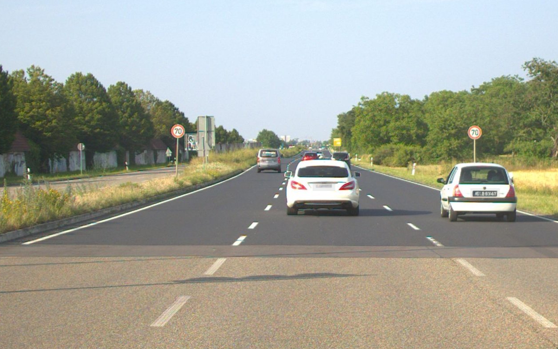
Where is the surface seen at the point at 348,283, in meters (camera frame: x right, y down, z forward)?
(0.86, 1.34, 18.77)

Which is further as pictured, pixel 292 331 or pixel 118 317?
pixel 118 317

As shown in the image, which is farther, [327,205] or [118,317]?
[327,205]

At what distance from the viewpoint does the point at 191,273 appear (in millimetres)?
19843

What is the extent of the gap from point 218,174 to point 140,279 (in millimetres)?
57953

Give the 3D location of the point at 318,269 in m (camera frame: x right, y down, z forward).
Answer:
(0.54, 1.30, 20.82)

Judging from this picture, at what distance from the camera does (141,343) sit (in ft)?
41.8

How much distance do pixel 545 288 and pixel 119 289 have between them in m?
5.07

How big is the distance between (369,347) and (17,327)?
3.30 metres

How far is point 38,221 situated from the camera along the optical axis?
29415 mm

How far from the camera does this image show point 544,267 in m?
21.5

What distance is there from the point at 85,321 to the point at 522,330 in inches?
160

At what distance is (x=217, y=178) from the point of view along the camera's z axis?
7487 cm

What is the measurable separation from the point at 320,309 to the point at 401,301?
1.32 meters

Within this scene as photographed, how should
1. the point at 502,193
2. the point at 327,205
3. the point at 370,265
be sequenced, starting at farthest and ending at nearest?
the point at 327,205
the point at 502,193
the point at 370,265

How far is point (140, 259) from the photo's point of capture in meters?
22.5

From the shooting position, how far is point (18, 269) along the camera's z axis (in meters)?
20.6

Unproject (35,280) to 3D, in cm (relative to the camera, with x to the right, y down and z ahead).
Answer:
(-300, 130, 1877)

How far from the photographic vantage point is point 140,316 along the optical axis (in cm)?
1473

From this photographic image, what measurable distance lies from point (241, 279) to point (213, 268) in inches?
68.6

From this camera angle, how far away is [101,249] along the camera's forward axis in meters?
24.7

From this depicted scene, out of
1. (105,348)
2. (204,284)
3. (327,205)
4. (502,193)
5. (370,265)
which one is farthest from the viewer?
(327,205)

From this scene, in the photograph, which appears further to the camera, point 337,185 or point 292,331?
point 337,185
